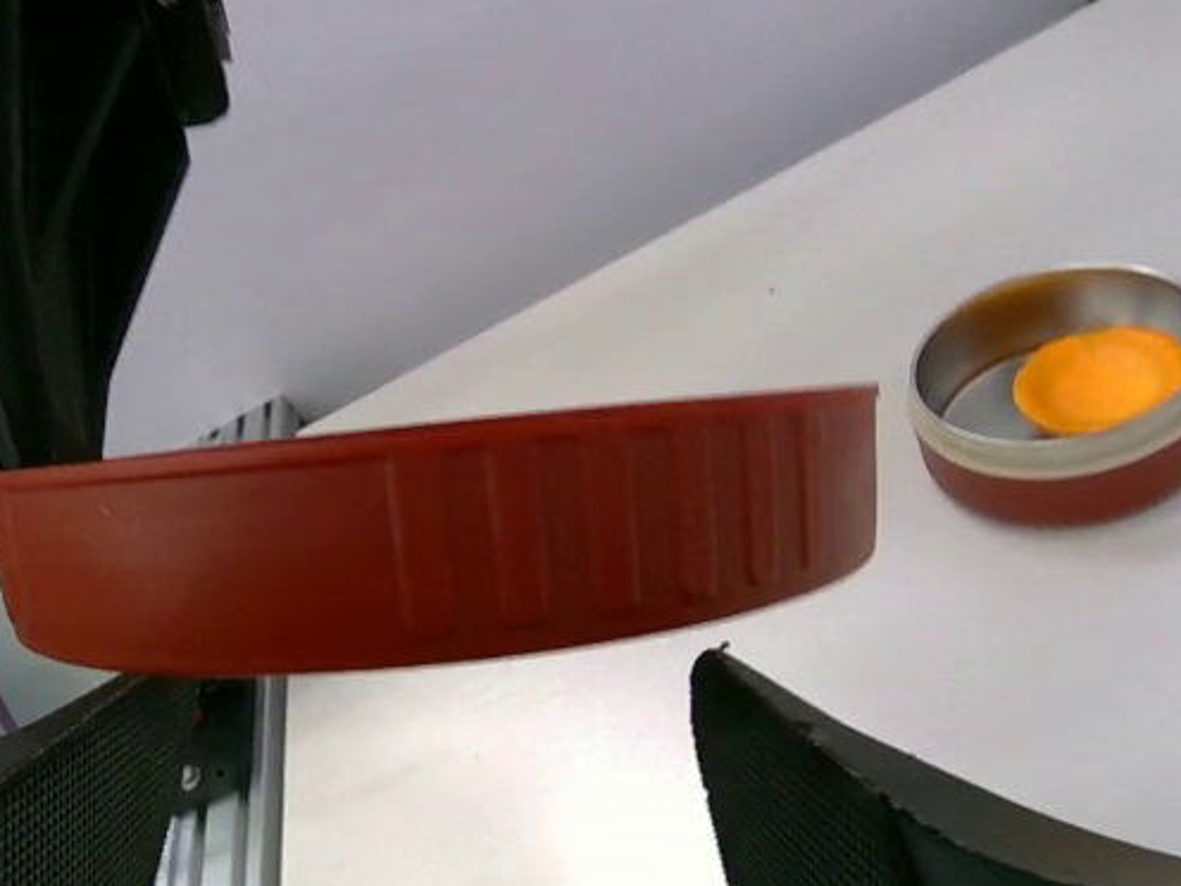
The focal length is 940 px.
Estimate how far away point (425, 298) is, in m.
0.79
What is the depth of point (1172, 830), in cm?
30.6
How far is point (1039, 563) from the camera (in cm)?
38.8
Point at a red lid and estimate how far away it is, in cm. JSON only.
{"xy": [589, 525], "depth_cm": 7.8}
